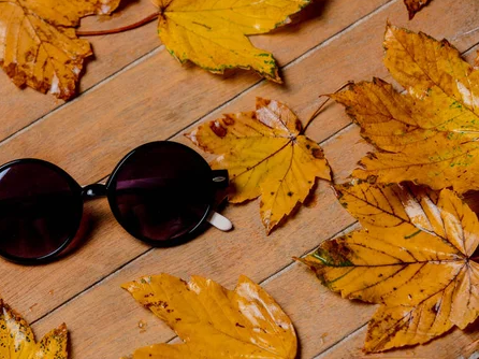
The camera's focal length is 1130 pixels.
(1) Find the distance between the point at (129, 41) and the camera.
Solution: Approximately 24.0 inches.
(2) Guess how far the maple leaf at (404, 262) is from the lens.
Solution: Roughly 22.5 inches from the viewpoint.
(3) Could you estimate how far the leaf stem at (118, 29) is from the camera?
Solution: Roughly 23.9 inches from the viewpoint.
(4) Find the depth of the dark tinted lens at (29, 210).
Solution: 23.1 inches or so.
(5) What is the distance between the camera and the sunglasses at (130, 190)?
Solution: 23.2 inches from the camera.
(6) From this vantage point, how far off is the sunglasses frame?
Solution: About 23.1 inches from the camera.
